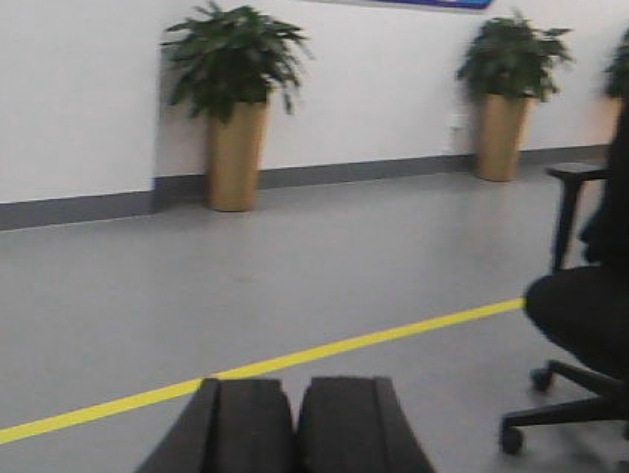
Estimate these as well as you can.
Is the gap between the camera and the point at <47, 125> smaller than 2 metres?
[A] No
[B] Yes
A
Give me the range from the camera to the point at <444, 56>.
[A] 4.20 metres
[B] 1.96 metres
A
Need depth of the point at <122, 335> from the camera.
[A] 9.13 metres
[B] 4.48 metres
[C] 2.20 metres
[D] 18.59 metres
C
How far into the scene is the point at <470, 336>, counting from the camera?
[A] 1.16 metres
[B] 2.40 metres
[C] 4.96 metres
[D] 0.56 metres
B
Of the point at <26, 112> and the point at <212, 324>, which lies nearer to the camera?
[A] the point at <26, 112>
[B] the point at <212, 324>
B
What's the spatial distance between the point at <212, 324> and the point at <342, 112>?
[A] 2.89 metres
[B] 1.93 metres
B
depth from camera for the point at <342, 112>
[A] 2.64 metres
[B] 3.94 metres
B
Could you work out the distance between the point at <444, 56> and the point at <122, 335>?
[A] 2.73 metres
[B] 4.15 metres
A
